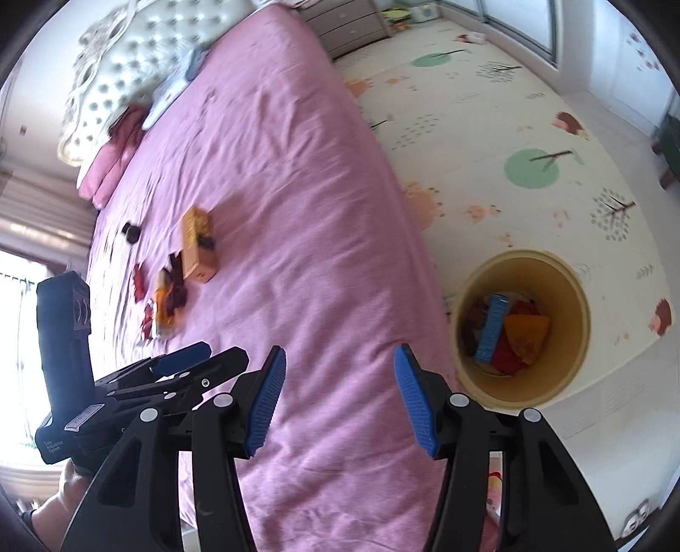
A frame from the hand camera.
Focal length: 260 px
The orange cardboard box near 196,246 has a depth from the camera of 31 centimeters.
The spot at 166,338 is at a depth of 37 centimeters.
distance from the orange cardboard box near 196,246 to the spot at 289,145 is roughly 19 centimeters
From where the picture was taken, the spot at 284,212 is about 30 centimeters away.
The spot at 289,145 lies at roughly 33 centimeters from the camera.
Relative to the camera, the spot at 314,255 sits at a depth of 27 centimeters.
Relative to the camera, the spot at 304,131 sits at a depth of 32 centimeters.
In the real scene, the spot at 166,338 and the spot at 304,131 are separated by 40 centimeters, point to point.
